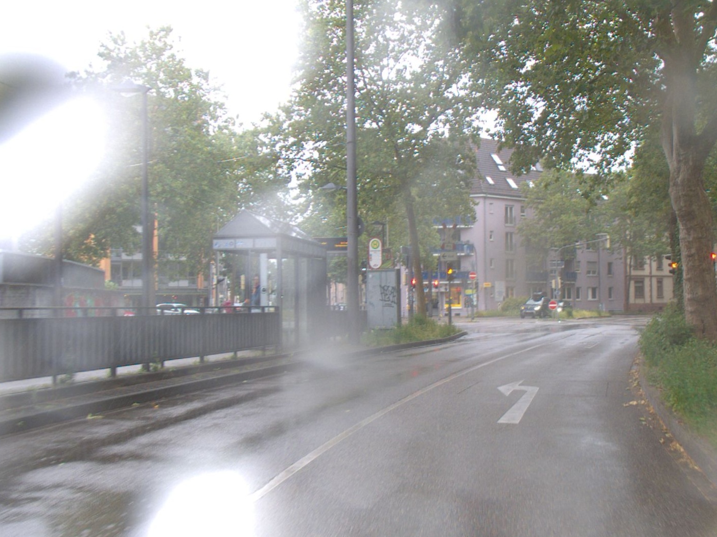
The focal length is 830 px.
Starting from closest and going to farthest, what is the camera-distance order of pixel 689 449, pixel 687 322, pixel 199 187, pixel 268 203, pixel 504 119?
pixel 689 449 < pixel 687 322 < pixel 504 119 < pixel 199 187 < pixel 268 203

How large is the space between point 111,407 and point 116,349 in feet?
5.08

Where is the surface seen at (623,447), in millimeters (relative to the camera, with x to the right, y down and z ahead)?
(2355, 1516, 7288)

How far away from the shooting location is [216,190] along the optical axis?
48.8m

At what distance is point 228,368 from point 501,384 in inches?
203

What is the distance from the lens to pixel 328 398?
11149mm

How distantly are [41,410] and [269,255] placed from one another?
966cm

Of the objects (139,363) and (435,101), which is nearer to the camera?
(139,363)

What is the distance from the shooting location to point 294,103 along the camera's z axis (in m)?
36.8

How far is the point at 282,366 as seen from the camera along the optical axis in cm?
1677

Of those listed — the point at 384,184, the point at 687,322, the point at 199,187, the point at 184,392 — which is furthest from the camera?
the point at 199,187

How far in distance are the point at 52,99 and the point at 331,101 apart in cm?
3158

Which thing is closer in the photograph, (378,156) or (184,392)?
(184,392)

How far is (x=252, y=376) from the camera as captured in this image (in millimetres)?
15313

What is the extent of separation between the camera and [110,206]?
4562 centimetres

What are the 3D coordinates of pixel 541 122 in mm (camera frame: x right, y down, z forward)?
(5736, -4359, 25750)

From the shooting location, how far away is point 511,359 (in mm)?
18987

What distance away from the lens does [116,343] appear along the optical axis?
1233 cm

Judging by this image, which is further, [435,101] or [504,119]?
[435,101]

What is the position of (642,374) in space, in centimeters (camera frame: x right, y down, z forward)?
(466, 166, 1342)

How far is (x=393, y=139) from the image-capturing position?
34.6 meters

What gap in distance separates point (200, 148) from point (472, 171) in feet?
64.4

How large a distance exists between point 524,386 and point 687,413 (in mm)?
4329
